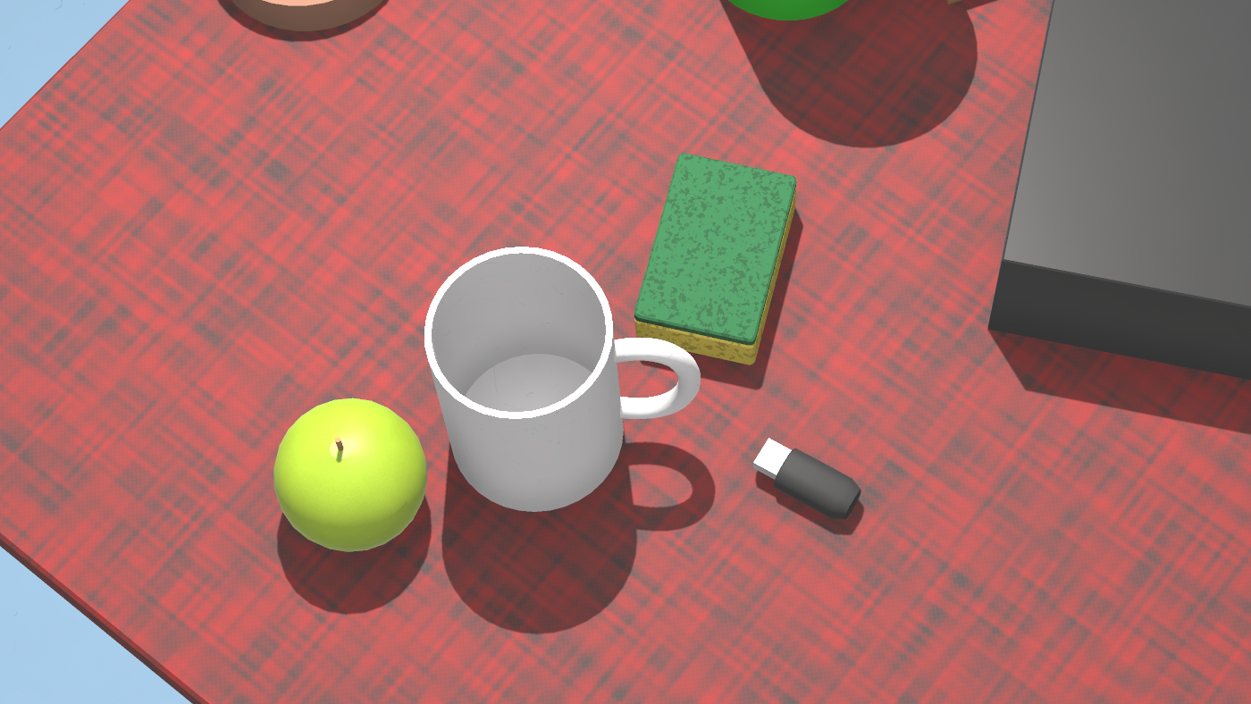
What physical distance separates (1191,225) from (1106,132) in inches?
2.31

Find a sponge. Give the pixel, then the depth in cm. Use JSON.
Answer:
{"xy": [716, 257], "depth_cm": 122.2}

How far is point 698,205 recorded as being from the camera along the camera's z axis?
4.048 feet

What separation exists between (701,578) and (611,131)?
23.5 centimetres

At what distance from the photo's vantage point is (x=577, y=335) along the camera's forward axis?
3.933ft

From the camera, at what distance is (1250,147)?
1184 millimetres

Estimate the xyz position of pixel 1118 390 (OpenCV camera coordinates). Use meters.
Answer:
(0.229, 0.018, 1.218)

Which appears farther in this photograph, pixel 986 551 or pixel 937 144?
pixel 937 144

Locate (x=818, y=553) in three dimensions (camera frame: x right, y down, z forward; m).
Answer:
(0.088, 0.091, 1.192)

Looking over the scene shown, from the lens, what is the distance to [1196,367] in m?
1.219

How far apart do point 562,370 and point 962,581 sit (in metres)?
0.210

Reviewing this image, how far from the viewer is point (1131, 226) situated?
1.171 meters

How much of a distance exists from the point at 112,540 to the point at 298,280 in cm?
15.3

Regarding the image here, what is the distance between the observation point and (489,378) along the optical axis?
1.229 metres

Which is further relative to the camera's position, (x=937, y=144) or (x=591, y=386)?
(x=937, y=144)

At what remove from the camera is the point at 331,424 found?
1160 millimetres

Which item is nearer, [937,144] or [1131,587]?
[1131,587]

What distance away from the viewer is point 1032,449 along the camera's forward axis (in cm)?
120.8
